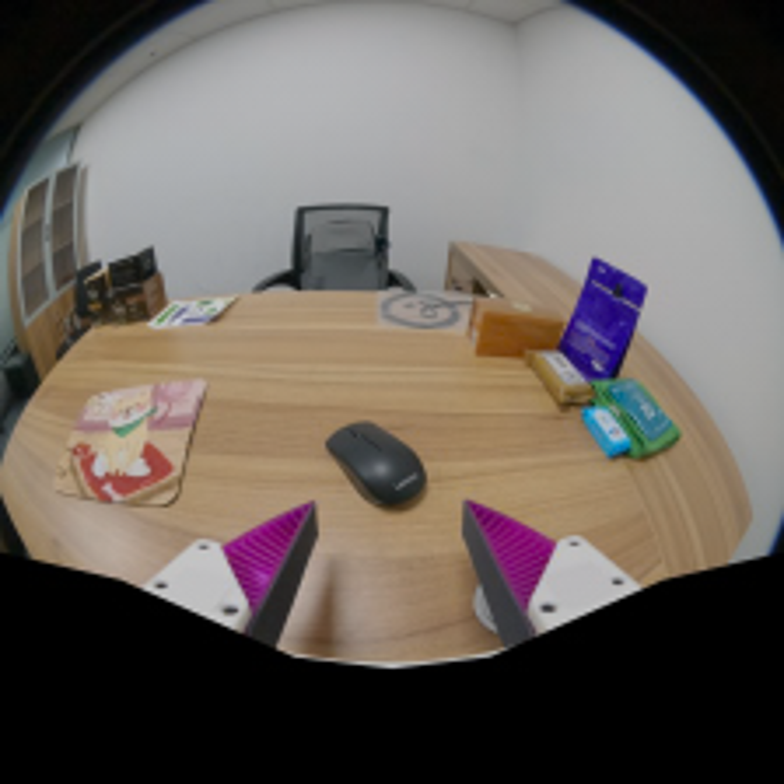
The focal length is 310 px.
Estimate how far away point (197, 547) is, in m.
0.088
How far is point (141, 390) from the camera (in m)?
0.346
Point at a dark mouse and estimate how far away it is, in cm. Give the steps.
Position in the image: (386, 470)
Opposite edges: (354, 479), (400, 446)
Size in the image = sqrt((400 - 354)^2 + (479 - 446)^2) = 57 px
True size ≈ 5.0 cm
Distance from the camera = focal length * true size / size in the image = 310 * 5.0 / 57 = 27.2 cm
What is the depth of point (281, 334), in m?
0.491
